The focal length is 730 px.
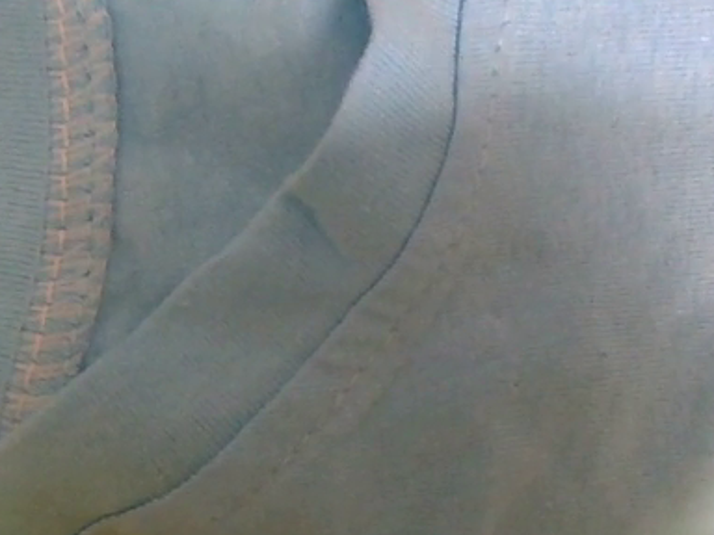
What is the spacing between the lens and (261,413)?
0.089 m

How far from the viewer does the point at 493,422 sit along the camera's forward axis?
91mm

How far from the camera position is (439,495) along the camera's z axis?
0.091m

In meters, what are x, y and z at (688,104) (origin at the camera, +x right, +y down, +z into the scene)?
(0.041, -0.020, 0.089)

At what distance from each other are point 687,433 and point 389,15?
0.216 ft

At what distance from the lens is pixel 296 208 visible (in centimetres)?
8.8

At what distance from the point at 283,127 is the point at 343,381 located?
0.032 m

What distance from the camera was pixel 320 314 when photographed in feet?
0.293

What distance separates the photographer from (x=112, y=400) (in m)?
0.087

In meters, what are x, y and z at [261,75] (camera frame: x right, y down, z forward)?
(-0.011, -0.022, 0.086)

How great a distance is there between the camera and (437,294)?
0.090m

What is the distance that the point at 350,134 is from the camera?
8.7 cm

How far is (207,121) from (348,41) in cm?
1.9

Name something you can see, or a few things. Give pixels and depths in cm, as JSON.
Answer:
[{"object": "ribbed collar", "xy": [266, 348], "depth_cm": 8.9}]
